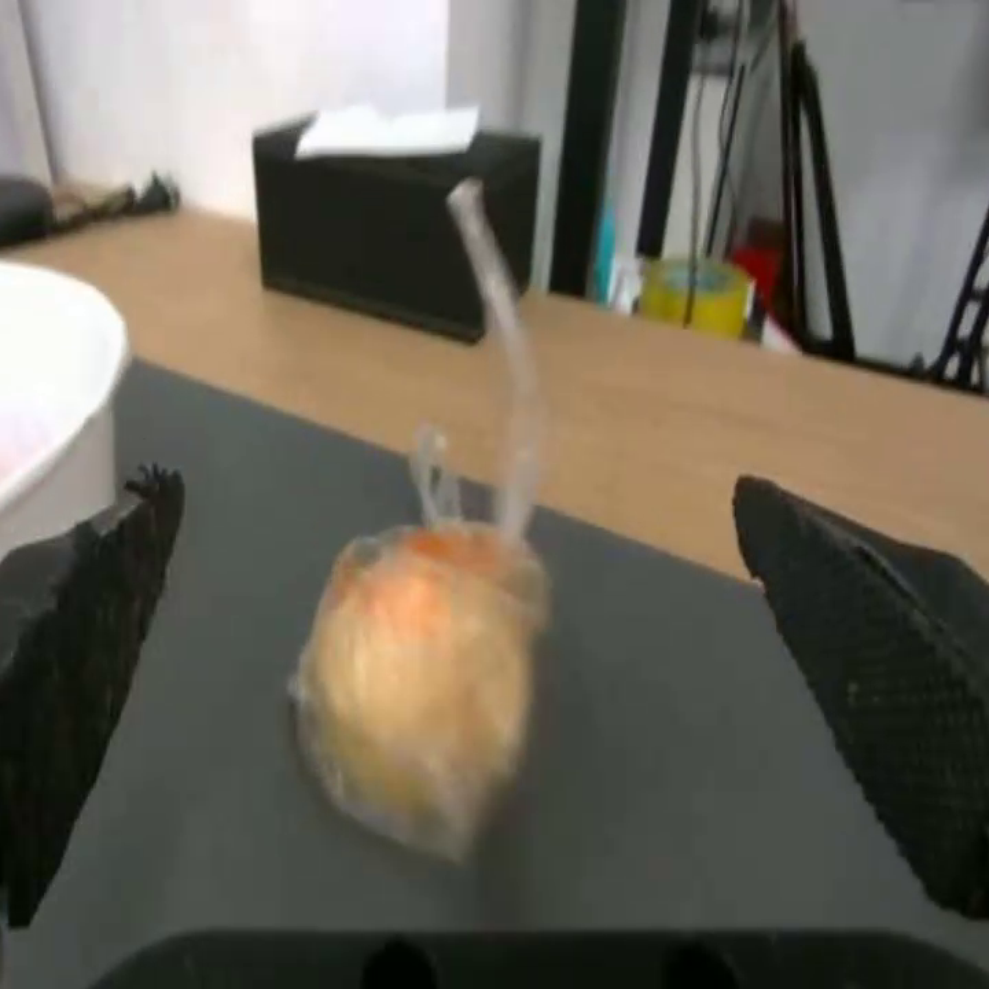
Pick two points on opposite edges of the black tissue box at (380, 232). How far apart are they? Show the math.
Real size ≈ 22.4 cm
Edges: (259, 228), (532, 239)
Size in the image = √((532 - 259)² + (239 - 228)²) = 273 px
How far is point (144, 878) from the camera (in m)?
0.22
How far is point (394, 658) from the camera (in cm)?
21.5
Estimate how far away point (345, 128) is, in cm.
51.6
